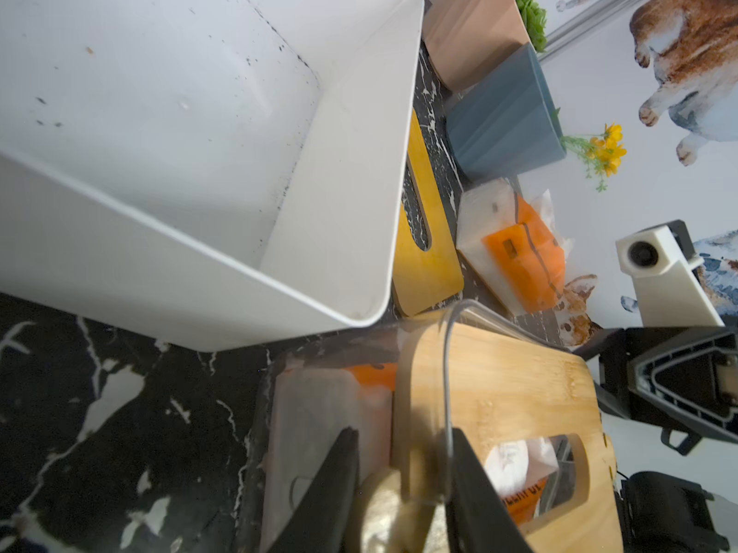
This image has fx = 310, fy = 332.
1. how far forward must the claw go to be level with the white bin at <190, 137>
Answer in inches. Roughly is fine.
The white bin at <190, 137> is 4 inches ahead.
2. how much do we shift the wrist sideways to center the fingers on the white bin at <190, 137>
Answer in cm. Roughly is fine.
Roughly 10 centimeters left for the white bin at <190, 137>.
